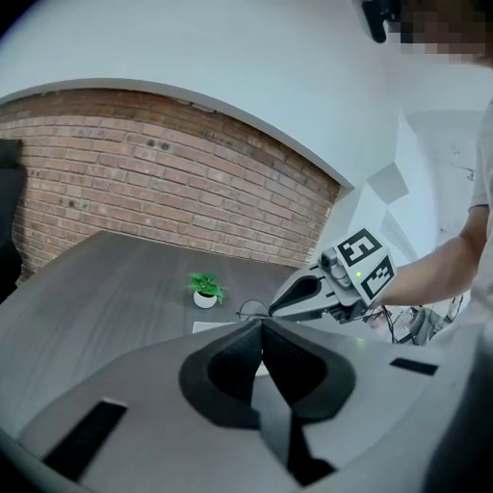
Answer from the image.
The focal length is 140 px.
1. From end to end, how long is the small potted plant @ (203, 285)?
98 millimeters
